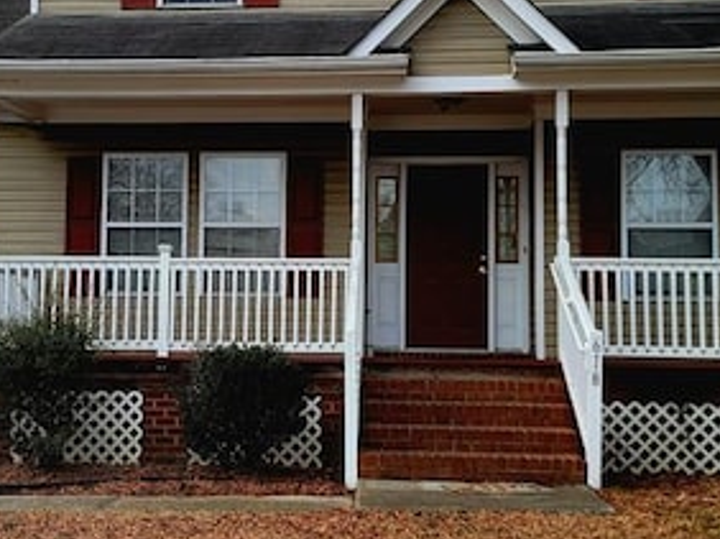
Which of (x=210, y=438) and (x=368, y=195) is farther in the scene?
(x=368, y=195)

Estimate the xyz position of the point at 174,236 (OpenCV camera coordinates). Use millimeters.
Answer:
(-2129, -380, 10506)

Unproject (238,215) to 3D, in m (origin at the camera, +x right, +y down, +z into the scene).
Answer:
(-1.40, -0.61, 10.55)

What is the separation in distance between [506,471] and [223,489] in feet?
7.81

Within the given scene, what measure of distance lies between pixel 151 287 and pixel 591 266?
14.1 ft

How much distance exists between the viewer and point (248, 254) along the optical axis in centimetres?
1057

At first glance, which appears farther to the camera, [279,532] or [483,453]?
[483,453]

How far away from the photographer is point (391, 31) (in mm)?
8954

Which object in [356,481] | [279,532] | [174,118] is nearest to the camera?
[279,532]

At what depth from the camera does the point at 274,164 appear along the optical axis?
10.6 meters

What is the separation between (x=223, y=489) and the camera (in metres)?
7.63

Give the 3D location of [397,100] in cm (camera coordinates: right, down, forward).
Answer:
(36, -177, 989)

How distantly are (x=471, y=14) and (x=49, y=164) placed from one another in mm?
4997

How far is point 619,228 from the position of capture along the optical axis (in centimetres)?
1049

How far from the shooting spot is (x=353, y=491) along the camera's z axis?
7.55 meters

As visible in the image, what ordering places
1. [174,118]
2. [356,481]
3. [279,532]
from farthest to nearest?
[174,118]
[356,481]
[279,532]

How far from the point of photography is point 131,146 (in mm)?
10474

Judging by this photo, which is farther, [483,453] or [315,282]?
[315,282]

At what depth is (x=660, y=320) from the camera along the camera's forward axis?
8.90 m

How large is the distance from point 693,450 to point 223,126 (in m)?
5.82

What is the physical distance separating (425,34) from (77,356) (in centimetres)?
450

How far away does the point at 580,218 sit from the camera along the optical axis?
10504 mm

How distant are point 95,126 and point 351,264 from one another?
372cm
